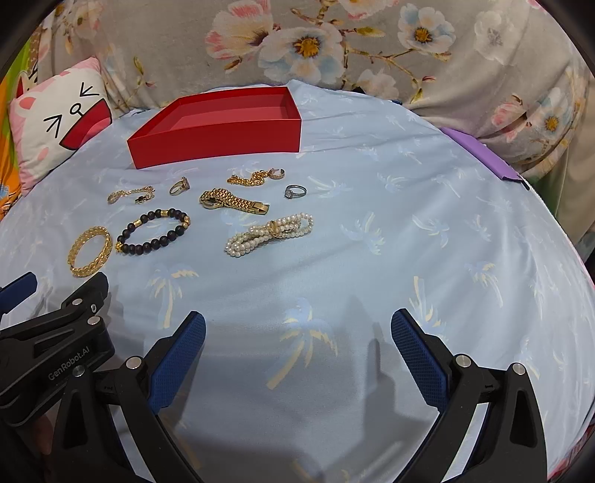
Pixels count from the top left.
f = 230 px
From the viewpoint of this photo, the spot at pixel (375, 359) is 119 mm away.
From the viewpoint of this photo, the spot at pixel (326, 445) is 85 mm away.
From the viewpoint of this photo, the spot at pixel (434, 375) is 63 mm away.
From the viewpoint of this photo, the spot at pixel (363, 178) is 257 mm away.
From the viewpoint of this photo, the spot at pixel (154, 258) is 159 mm away.
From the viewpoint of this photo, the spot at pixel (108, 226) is 180 mm away.
